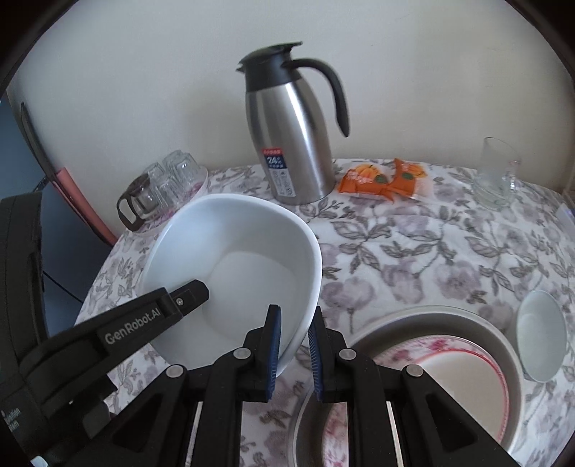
Input: The surface at 259,66 further away than the surface at 270,150? Yes or no?
Output: No.
Input: Under 8.2 in from the camera, the surface at 183,135? Yes or no?
Output: No.
Input: Is the surface at 291,241 more than 2 in from where the picture was taken? Yes or no?
Output: Yes.
